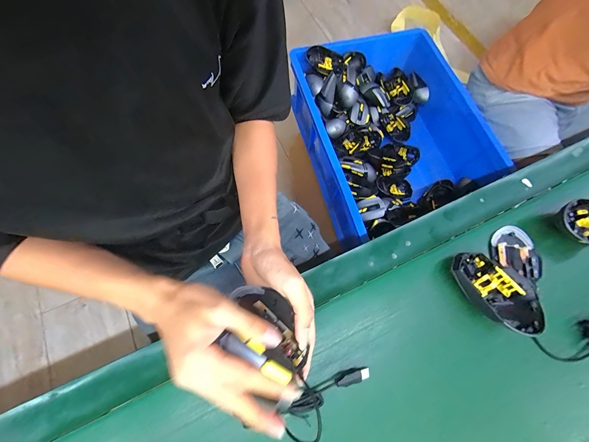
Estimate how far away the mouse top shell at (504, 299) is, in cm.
35.9
